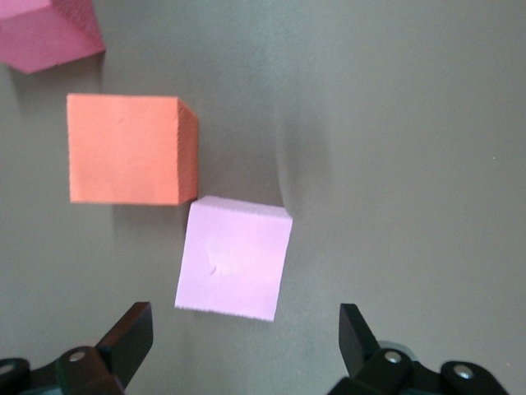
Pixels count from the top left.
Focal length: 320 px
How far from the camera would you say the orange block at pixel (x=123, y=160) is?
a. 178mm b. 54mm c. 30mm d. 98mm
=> a. 178mm
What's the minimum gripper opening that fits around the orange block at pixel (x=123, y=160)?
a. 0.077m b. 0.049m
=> a. 0.077m
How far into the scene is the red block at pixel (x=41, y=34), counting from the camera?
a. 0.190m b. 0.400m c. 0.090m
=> a. 0.190m
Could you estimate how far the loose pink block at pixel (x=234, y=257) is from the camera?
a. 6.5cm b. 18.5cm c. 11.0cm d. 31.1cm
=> b. 18.5cm
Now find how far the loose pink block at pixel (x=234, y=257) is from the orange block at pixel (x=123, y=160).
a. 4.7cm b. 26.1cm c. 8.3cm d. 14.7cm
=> c. 8.3cm
